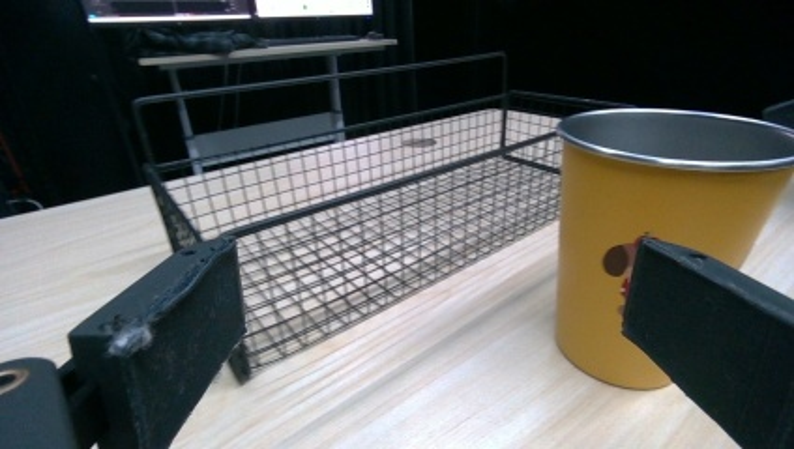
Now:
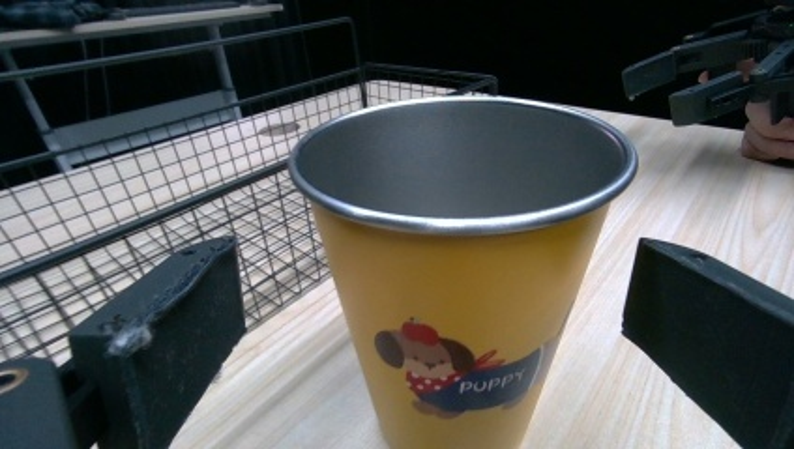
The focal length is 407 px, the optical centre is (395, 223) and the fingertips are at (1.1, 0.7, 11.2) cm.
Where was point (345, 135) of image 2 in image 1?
[579, 127]
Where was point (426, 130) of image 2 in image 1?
[634, 131]
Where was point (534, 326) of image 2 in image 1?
[727, 250]
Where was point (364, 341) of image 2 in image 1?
[587, 261]
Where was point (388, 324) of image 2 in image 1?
[620, 240]
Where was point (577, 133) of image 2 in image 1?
[758, 137]
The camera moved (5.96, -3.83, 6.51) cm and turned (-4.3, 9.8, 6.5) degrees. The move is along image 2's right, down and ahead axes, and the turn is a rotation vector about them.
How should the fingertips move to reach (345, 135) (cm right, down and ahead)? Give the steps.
In image 1: (579, 127)
Lens distortion: small
Without the rotation = (579, 127) rotated by (4.3, -9.8, -6.5) degrees = (491, 85)
Disparity in x = 491 - 345 = 146 px
Pixels from centre = 491 - 395 = 96 px
Depth = (focal length * move right - pixels from centre * move ahead) / disparity = (407 * 5.96 - 96 * 6.51) / 146 = (2425.72 - 624.96) / 146 = 1800.76 / 146 = 12.3 cm
Right of the camera = (x - centre x) * depth / focal length = (345 - 395) * 12.3 / 407 = -1.5 cm
Down from the camera = (y - centre y) * depth / focal length = (135 - 223) * 12.3 / 407 = -2.7 cm
Offset = (right, down, depth) - fingertips = (-1.5, -2.7, 12.3) - (1.1, 0.7, 11.2) = (-2.6, -3.4, 1.1) cm
If I closed now, would that point be between the fingertips? no
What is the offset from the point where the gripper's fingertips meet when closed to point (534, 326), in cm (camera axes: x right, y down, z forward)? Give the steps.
In image 1: (727, 250)
Lens distortion: small
Without the rotation = (727, 250) rotated by (4.3, -9.8, -6.5) degrees = (624, 188)
Disparity in y = 188 - 326 = -138 px
Pixels from centre = 188 - 223 = -35 px
Depth = (focal length * move down - pixels from centre * move ahead) / disparity = (407 * (-3.83) - (-35) * 6.51) / (-138) = (-1558.81 - (-227.85)) / (-138) = -1330.96 / (-138) = 9.6 cm
Right of the camera = (x - centre x) * depth / focal length = (534 - 395) * 9.6 / 407 = 3.3 cm
Down from the camera = (y - centre y) * depth / focal length = (326 - 223) * 9.6 / 407 = 2.4 cm
Offset = (right, down, depth) - fingertips = (3.3, 2.4, 9.6) - (1.1, 0.7, 11.2) = (2.2, 1.7, -1.6) cm
If I closed now, would that point be between the fingertips? maybe
